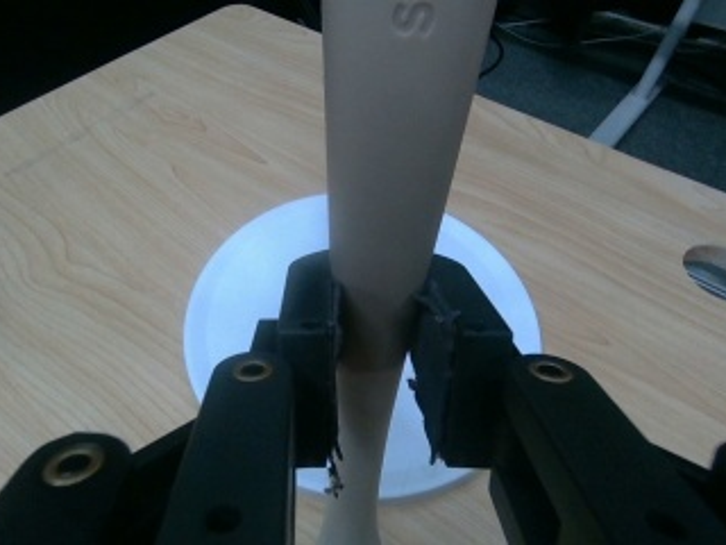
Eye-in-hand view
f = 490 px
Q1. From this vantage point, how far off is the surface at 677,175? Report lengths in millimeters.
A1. 409 millimeters

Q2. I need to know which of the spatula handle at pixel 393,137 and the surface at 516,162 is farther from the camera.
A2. The surface at 516,162

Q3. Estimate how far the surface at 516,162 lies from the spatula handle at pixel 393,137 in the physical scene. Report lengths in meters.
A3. 0.372 meters

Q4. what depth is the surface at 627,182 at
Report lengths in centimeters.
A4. 40.1 centimeters

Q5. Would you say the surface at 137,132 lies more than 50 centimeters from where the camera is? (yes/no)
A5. No

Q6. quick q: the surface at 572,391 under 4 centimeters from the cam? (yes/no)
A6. No

